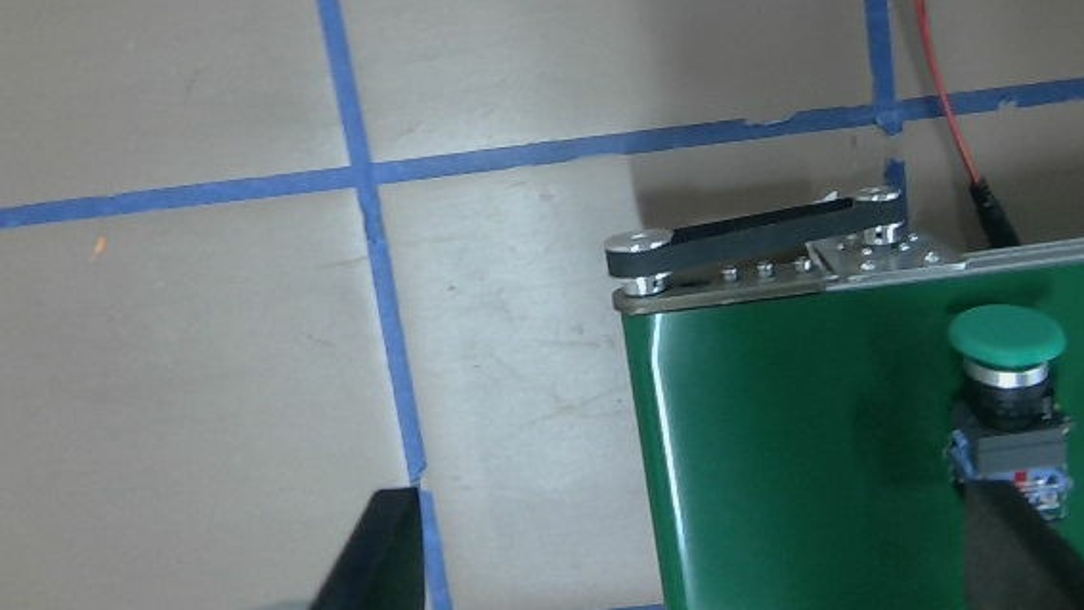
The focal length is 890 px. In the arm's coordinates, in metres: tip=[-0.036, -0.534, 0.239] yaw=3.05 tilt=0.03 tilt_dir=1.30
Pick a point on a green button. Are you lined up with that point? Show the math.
Green button: pixel (997, 335)
Spot straight below the gripper: (655, 270)
Offset right in the picture ≈ 0.122 m
Offset up in the picture ≈ -0.021 m
Picture right, in the arm's axes = (cos(yaw), sin(yaw)) = (cos(3.05), sin(3.05)) = (-0.996, 0.091)
Picture up, in the arm's axes = (-sin(yaw), cos(yaw)) = (-0.091, -0.996)
Move = offset right × picture right + offset up × picture up = 0.122 × (-0.996, 0.091) + (-0.021) × (-0.091, -0.996) = (-0.120, 0.032) m
Goal = tip + move = (-0.036, -0.534) + (-0.120, 0.032) = (-0.156, -0.502) m
Distance to move = √((-0.120)² + 0.032²) = 0.124 m
Lined up (within 0.02 m)? 0.124 ≥ 0.02, so no
